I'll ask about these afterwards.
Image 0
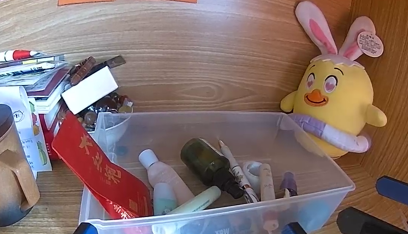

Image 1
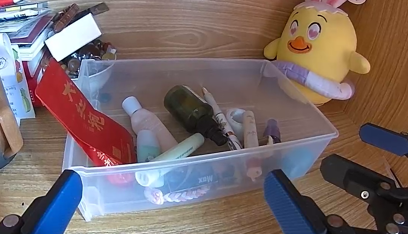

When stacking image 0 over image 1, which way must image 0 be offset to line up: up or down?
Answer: Up.
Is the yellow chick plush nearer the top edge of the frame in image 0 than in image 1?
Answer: No.
